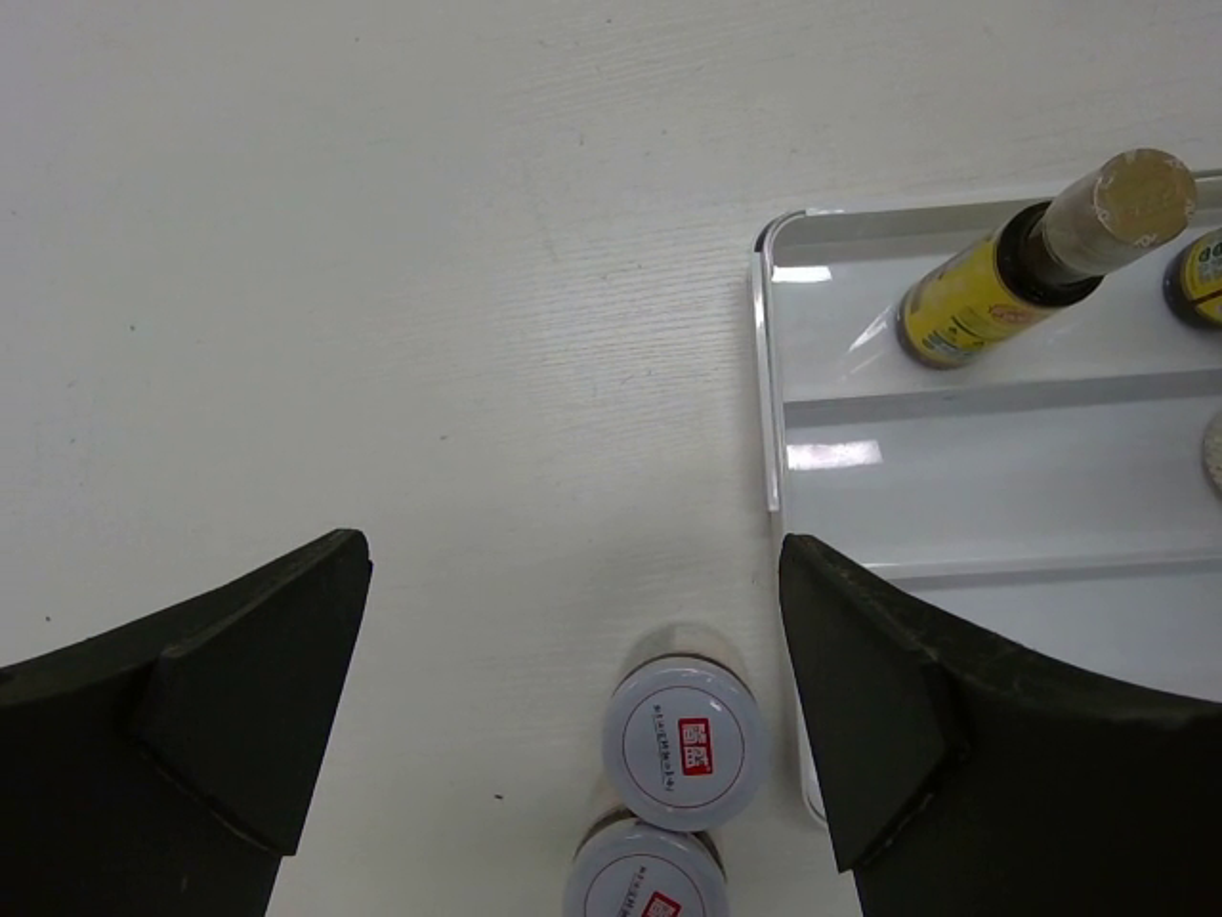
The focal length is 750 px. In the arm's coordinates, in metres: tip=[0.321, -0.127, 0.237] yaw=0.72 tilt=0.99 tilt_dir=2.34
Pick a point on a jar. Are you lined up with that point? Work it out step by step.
Jar: pixel (684, 734)
Spot straight below the gripper: (624, 546)
Error right in the picture ≈ 0.026 m
Error up in the picture ≈ -0.068 m
Picture right, in the arm's axes = (cos(yaw), sin(yaw)) = (cos(0.72), sin(0.72)) = (0.752, 0.659)
Picture up, in the arm's axes = (-sin(yaw), cos(yaw)) = (-0.659, 0.752)
Move = error right × picture right + error up × picture up = 0.026 × (0.752, 0.659) + (-0.068) × (-0.659, 0.752) = (0.064, -0.034) m
New position = tip + move = (0.321, -0.127) + (0.064, -0.034) = (0.385, -0.161) m
Length of the move = √(0.064² + (-0.034)²) = 0.072 m
Lined up (within 0.02 m)? 0.072 ≥ 0.02, so no
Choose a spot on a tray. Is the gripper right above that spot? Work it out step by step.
Tray: pixel (1024, 488)
Spot straight below the gripper: (624, 546)
Error right in the picture ≈ 0.188 m
Error up in the picture ≈ 0.026 m
Picture right, in the arm's axes = (cos(yaw), sin(yaw)) = (cos(0.72), sin(0.72)) = (0.752, 0.659)
Picture up, in the arm's axes = (-sin(yaw), cos(yaw)) = (-0.659, 0.752)
Move = error right × picture right + error up × picture up = 0.188 × (0.752, 0.659) + 0.026 × (-0.659, 0.752) = (0.124, 0.143) m
New position = tip + move = (0.321, -0.127) + (0.124, 0.143) = (0.445, 0.016) m
Length of the move = √(0.124² + 0.143²) = 0.189 m
Lined up (within 0.02 m)? 0.189 ≥ 0.02, so no
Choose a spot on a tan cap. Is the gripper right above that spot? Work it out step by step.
Tan cap: pixel (1121, 211)
Spot straight below the gripper: (624, 546)
Error right in the picture ≈ 0.145 m
Error up in the picture ≈ 0.091 m
Picture right, in the arm's axes = (cos(yaw), sin(yaw)) = (cos(0.72), sin(0.72)) = (0.752, 0.659)
Picture up, in the arm's axes = (-sin(yaw), cos(yaw)) = (-0.659, 0.752)
Move = error right × picture right + error up × picture up = 0.145 × (0.752, 0.659) + 0.091 × (-0.659, 0.752) = (0.049, 0.164) m
New position = tip + move = (0.321, -0.127) + (0.049, 0.164) = (0.370, 0.037) m
Length of the move = √(0.049² + 0.164²) = 0.171 m
Lined up (within 0.02 m)? 0.171 ≥ 0.02, so no
